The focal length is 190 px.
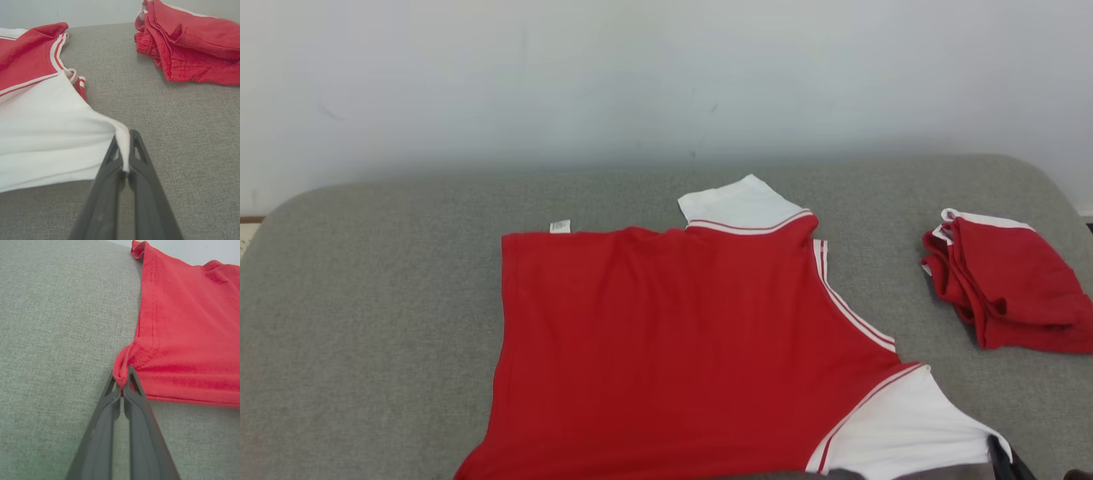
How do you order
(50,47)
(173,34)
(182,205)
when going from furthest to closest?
1. (50,47)
2. (173,34)
3. (182,205)

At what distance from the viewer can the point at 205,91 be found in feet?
0.682

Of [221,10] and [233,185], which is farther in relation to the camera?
[221,10]

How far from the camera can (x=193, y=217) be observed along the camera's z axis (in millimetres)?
135

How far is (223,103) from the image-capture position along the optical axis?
0.639 ft

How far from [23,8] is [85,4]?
0.592ft

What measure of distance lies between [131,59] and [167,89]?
80 mm

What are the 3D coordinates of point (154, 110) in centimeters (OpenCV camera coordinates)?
(3.6, -1.0, 19.6)

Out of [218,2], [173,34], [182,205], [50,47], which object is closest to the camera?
[182,205]

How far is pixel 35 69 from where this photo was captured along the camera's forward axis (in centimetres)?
22.9

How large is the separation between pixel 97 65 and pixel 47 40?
9.8 centimetres

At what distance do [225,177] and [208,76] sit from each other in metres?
0.117

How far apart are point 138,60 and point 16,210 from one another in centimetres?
21.5

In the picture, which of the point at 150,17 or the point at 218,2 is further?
the point at 218,2

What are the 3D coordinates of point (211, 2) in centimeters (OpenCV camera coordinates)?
(25.6, -32.8, 49.3)

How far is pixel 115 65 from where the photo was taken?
0.256 meters

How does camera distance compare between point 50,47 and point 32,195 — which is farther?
point 50,47

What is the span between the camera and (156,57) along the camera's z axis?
239 mm

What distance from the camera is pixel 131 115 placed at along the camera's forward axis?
195 millimetres

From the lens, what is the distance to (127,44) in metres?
0.300

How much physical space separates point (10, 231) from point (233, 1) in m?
0.664

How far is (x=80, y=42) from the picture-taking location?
1.049 ft

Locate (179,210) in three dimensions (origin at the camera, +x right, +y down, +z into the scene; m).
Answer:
(0.044, 0.068, 0.138)
